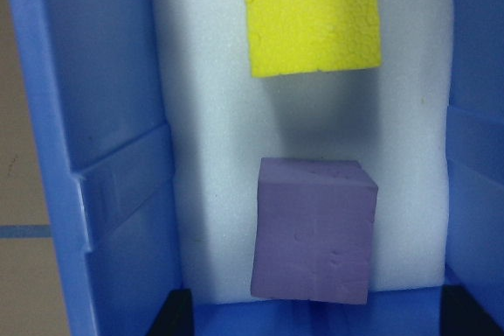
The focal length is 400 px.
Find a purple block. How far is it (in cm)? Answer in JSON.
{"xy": [315, 204], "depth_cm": 19.1}
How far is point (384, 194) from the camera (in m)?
0.252
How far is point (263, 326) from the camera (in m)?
0.249
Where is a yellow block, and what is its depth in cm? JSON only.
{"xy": [313, 19], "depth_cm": 17.1}
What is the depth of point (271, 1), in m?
0.170
